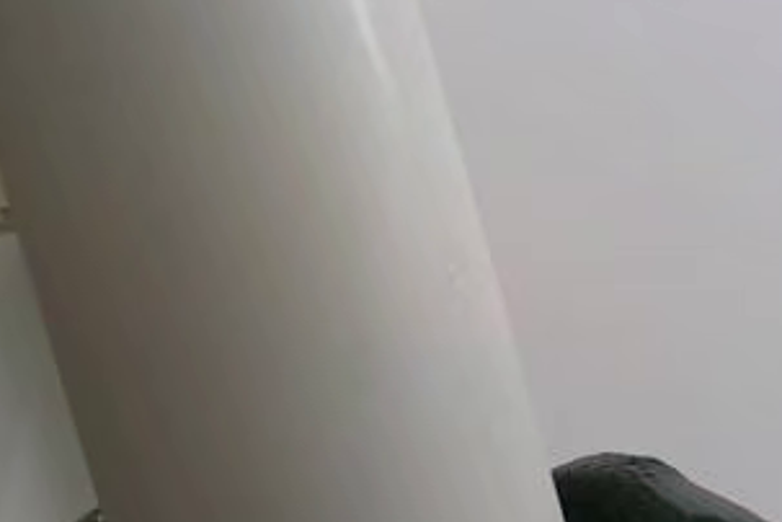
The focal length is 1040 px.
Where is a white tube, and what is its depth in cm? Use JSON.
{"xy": [194, 45], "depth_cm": 6.2}
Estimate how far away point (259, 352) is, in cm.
6.3
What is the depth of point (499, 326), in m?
0.071
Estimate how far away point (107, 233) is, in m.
0.065
